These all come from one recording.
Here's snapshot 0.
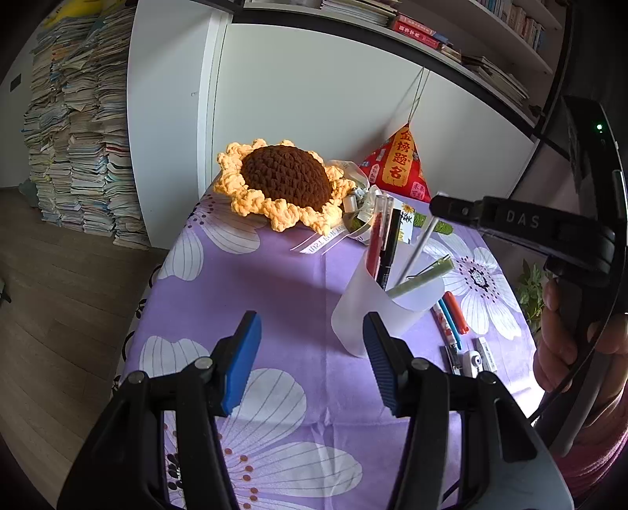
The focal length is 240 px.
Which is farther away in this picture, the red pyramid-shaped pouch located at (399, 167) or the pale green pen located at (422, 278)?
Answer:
the red pyramid-shaped pouch
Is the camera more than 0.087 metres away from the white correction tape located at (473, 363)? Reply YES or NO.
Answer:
YES
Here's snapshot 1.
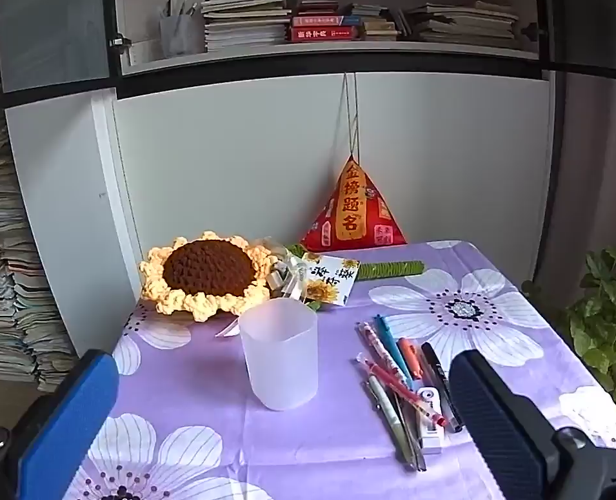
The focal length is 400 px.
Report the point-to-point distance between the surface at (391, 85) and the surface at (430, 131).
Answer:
0.140 metres
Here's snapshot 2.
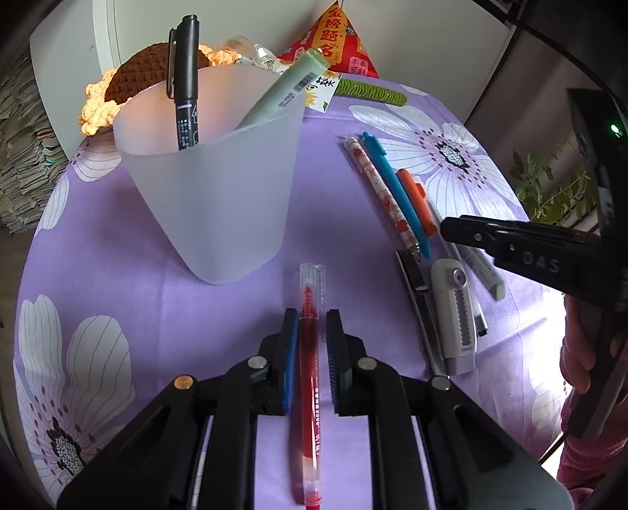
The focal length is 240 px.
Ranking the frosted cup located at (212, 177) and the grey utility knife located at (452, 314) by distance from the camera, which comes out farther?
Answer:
the grey utility knife
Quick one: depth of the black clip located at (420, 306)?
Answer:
0.139 metres
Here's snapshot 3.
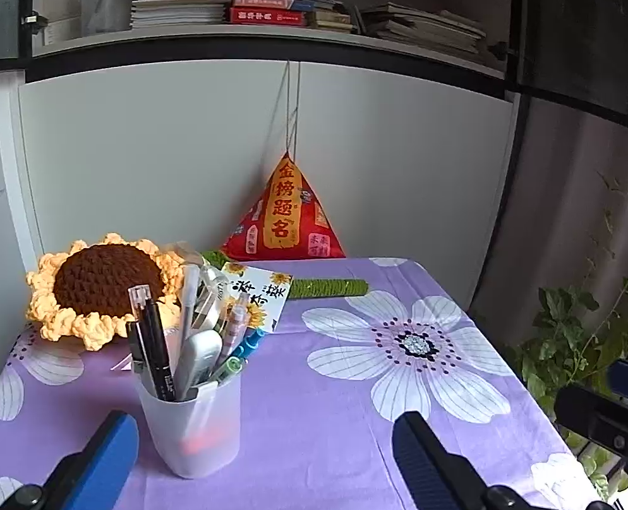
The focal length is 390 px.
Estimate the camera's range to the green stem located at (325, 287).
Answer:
0.505 metres
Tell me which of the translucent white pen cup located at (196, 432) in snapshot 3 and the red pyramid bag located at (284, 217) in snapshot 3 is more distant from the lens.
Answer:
the red pyramid bag
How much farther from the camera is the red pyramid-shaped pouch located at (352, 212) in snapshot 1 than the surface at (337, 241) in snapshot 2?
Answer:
0.601 metres
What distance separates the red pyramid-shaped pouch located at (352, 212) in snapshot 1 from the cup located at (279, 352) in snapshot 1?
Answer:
0.455 metres
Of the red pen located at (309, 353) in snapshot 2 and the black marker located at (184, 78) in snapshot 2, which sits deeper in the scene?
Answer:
the red pen
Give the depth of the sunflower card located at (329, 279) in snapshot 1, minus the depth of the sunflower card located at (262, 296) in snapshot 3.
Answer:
0.121 metres
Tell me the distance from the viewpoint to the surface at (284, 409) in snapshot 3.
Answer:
0.334 metres
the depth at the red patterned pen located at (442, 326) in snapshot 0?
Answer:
0.269 metres
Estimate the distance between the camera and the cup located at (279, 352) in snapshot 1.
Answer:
0.351 metres
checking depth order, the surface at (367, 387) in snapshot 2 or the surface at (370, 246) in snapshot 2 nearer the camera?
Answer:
the surface at (367, 387) in snapshot 2
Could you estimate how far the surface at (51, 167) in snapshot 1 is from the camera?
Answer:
0.715 metres
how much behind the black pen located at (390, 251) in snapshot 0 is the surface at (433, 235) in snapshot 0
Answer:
0.226 metres
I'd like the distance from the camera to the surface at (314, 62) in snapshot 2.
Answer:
0.062 metres
